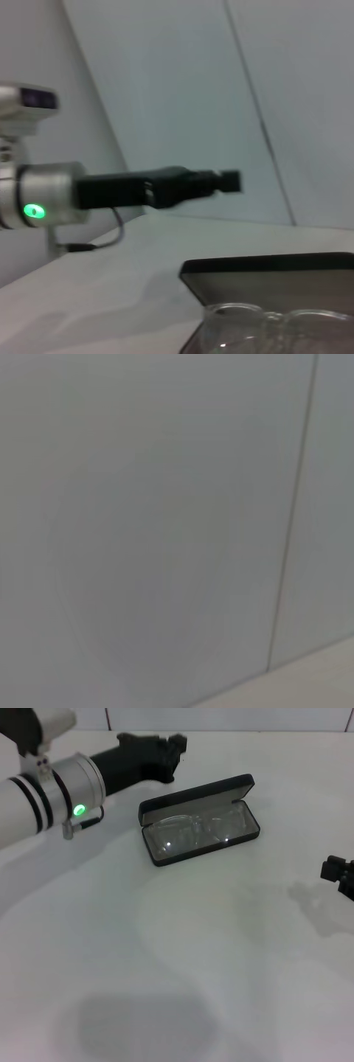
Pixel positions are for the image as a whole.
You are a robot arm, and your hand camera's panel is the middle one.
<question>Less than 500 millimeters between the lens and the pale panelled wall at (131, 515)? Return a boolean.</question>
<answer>True</answer>
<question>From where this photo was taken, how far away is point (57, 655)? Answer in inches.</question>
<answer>11.5 inches.</answer>
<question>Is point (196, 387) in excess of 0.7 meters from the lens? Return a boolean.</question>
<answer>False</answer>
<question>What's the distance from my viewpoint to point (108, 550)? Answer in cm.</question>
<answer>30.5 centimeters.</answer>
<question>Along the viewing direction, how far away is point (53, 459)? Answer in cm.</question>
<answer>26.2 centimeters.</answer>
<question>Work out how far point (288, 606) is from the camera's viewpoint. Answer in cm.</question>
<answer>50.1 centimeters.</answer>
